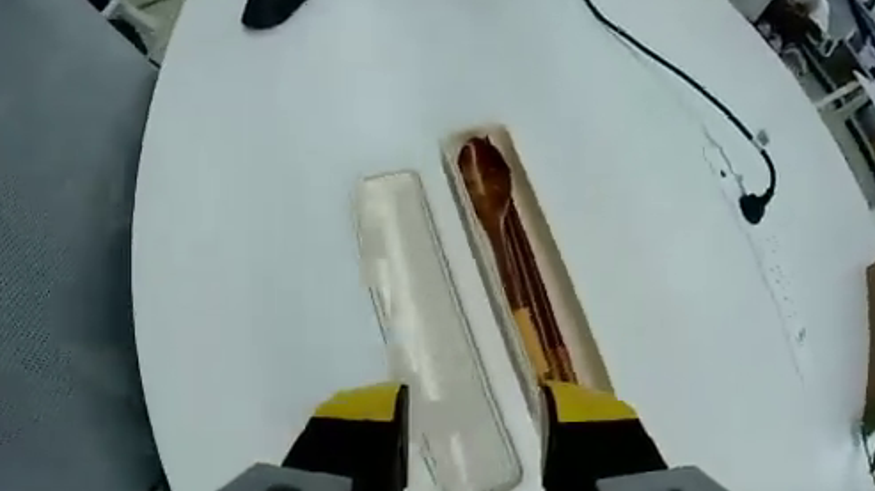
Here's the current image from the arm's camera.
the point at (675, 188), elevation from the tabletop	0 cm.
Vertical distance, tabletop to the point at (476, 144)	2 cm.
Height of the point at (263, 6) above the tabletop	2 cm.
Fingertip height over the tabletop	11 cm.
